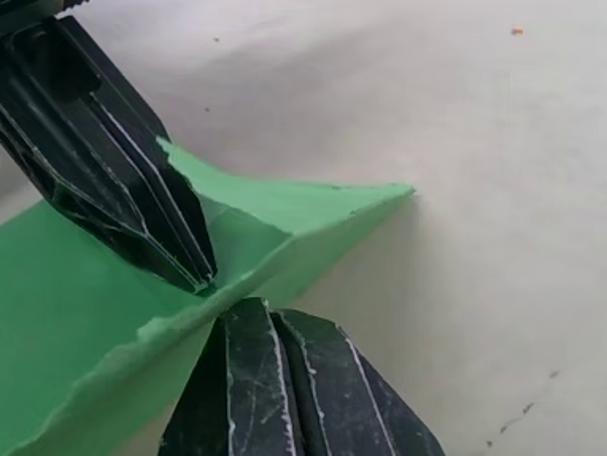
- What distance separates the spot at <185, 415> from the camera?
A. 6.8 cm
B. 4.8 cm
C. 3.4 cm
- A
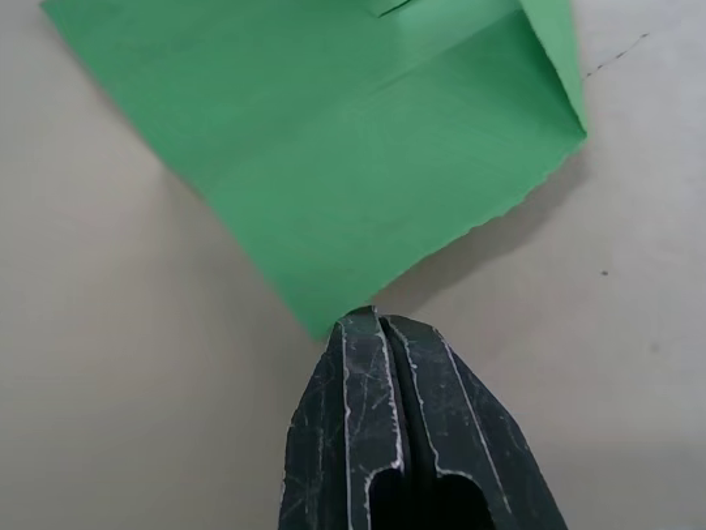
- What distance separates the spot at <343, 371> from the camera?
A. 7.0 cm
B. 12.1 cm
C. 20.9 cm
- A
